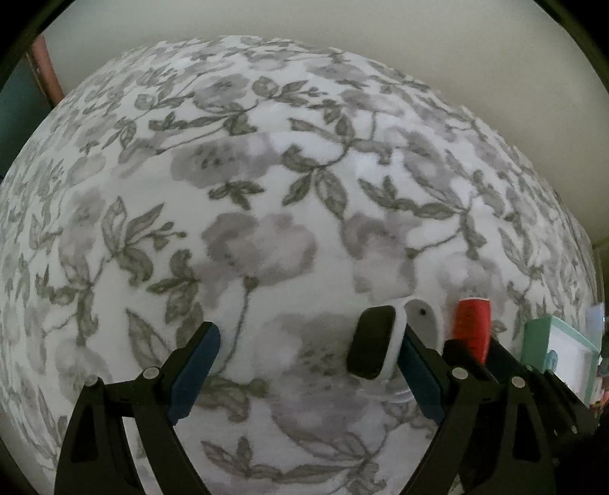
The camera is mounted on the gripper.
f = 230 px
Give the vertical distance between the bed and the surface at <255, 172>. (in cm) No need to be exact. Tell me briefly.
It's 0 centimeters up.

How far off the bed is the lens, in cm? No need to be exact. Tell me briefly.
It's 12 centimeters up.

